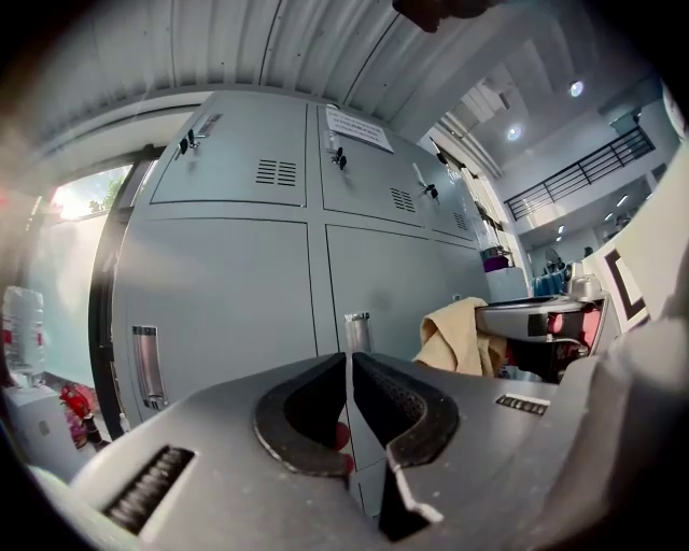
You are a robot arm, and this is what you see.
Tell me the distance from the viewpoint to point (256, 199).
A: 21.5 cm
B: 11.3 cm
Answer: A
Can you tell how far point (447, 249) is from the camera?
A: 62.9 cm
B: 39.3 cm
C: 24.6 cm
Answer: B
Distance between point (326, 129) and point (447, 249) please
A: 30.9 cm
B: 91.4 cm
C: 63.7 cm
D: 44.3 cm
Answer: D
Tell me the distance from the viewpoint to point (434, 133).
A: 603.2 cm
B: 163.5 cm
C: 1158.4 cm
D: 314.1 cm
Answer: D
how far away is point (222, 372) from the camera in this shot
A: 14.5 cm
B: 8.0 cm
C: 26.2 cm
D: 4.4 cm
Answer: A
Tell me how far into the scene point (461, 320) sits, measured from the camera.
A: 4.5 cm
B: 12.8 cm
C: 7.6 cm
Answer: B
Camera distance of point (326, 129)?
A: 16.2 cm
B: 32.8 cm
Answer: B
What distance separates point (222, 372) from point (461, 320)?
A: 26.0 cm
B: 13.5 cm
Answer: A
